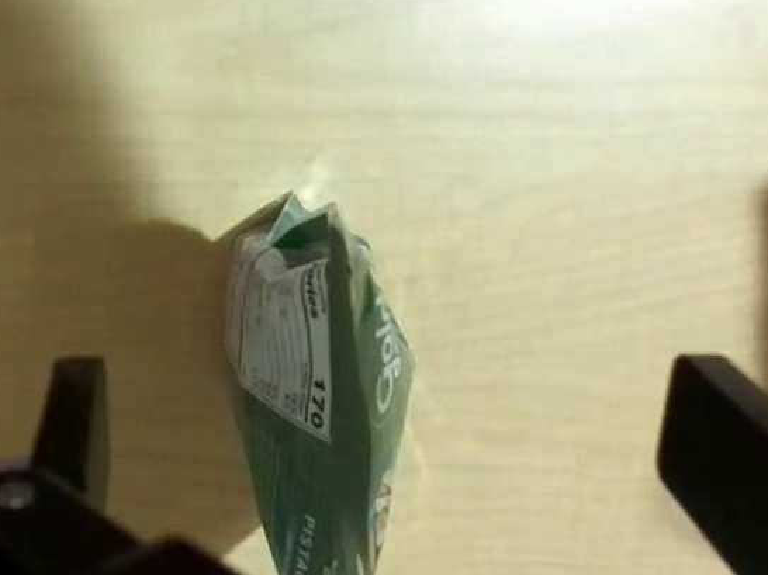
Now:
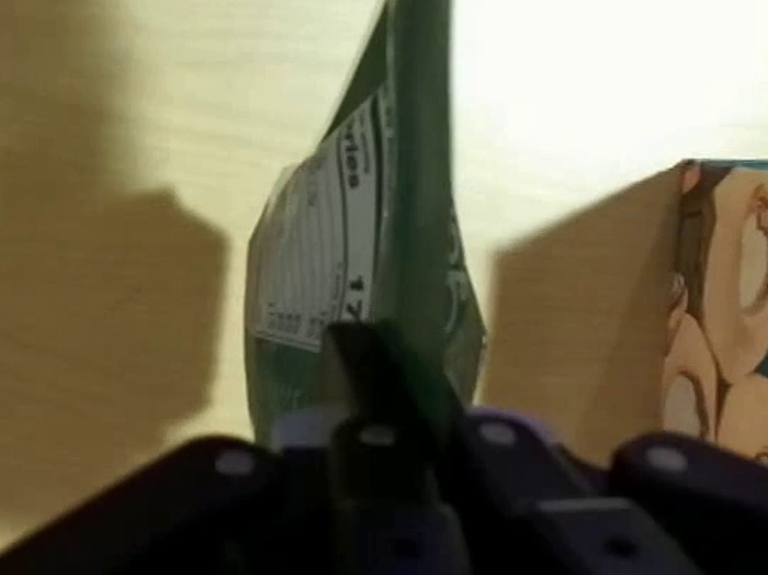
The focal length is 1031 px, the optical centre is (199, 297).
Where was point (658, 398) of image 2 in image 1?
out of view
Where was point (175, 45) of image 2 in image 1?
[300, 4]
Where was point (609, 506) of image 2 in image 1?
on the gripper
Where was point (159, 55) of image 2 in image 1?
[281, 21]
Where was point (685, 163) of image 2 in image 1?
out of view
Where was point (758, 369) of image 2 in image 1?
out of view
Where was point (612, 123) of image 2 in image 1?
out of view
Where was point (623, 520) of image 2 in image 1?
on the gripper
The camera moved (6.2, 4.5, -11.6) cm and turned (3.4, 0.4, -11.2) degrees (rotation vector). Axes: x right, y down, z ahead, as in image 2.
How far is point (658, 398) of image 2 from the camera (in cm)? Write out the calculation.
Same point in image 1: out of view, so can't triangulate
Estimated depth ~ 50.2 cm
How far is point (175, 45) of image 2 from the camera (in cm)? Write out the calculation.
Same point in image 1: (300, 4)
Lens distortion: small
Corrected for the turn = (300, 4) rotated by (-3.4, -0.4, 11.2) degrees = (340, 93)
Disparity in x = 340 - 175 = 165 px
Pixels from centre = 340 - 199 = 141 px
Depth = (focal length * move right - pixels from centre * move ahead) / disparity = (1031 * 6.2 - 141 * (-11.6)) / 165 = (6392.2 - (-1635.6)) / 165 = 8027.8 / 165 = 48.7 cm
